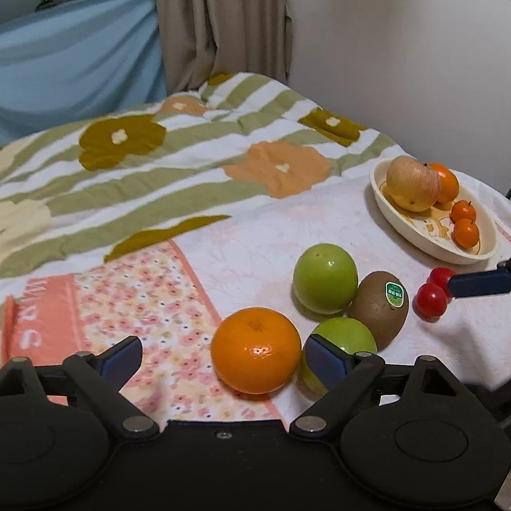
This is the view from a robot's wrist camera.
Does nudging the orange seen at [256, 344] on its left side, as the camera sees it, move it farther or closer, relative to the kiwi? Answer in JSON.

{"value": "closer"}

If a text caption were centered exactly between the kiwi and the orange seen at [256, 344], on which side of the caption would the kiwi be: right or left? Answer in JSON.

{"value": "right"}

